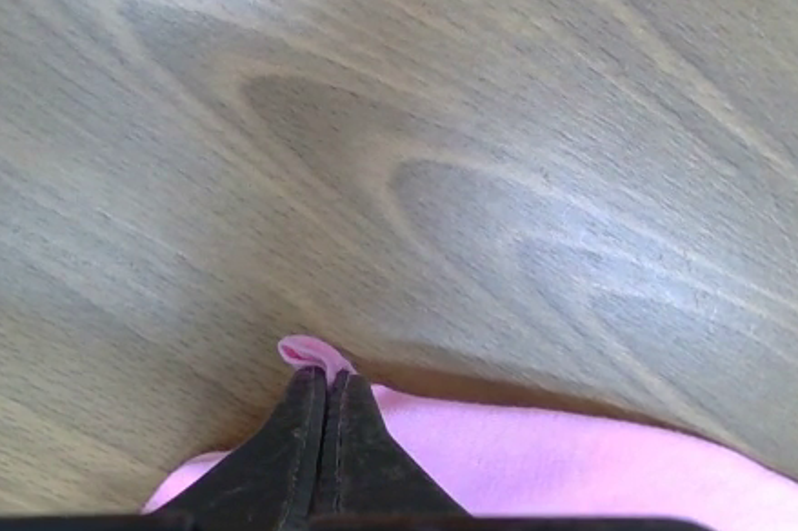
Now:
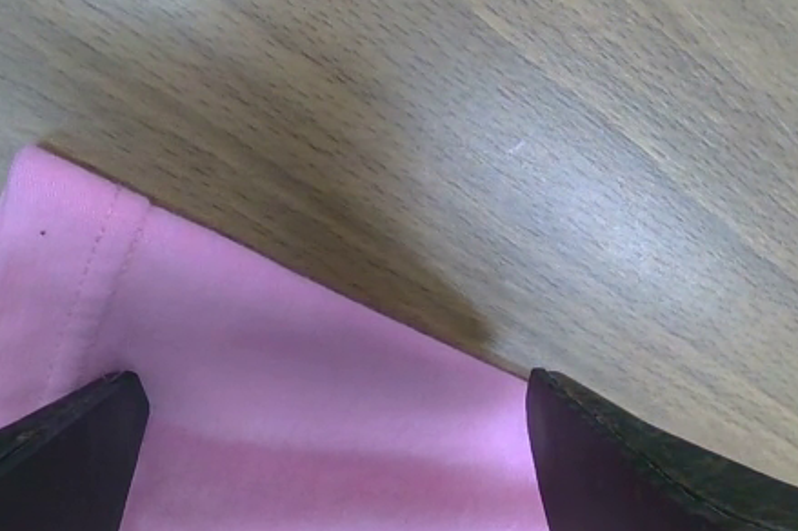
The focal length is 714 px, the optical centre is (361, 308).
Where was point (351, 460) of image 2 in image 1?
out of view
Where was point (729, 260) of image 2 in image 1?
out of view
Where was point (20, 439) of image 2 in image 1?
on the gripper
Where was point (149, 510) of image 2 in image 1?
out of view
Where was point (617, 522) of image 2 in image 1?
on the gripper
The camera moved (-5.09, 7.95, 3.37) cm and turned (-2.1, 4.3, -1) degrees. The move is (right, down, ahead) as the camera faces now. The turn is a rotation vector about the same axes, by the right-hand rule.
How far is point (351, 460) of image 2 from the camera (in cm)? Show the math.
Match in image 1: out of view, so can't triangulate
Depth by eye ≈ 15.9 cm
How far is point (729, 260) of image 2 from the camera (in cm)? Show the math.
Match in image 1: out of view, so can't triangulate
Depth by eye ≈ 16.4 cm
